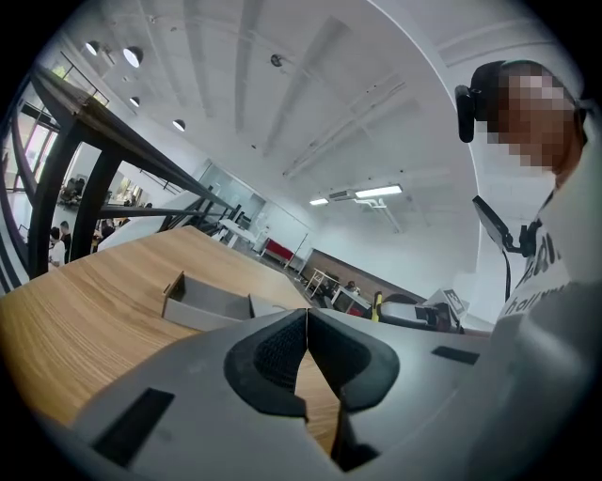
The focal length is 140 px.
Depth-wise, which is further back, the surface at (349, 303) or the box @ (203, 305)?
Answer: The surface at (349, 303).
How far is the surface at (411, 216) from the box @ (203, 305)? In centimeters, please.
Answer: 404.2 centimeters.
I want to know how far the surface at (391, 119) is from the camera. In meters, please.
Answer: 1.583 meters.
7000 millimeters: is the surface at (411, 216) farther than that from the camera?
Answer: No.
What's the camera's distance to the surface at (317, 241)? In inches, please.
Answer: 233.4 inches.
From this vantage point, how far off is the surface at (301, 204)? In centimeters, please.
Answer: 538.0 centimeters.
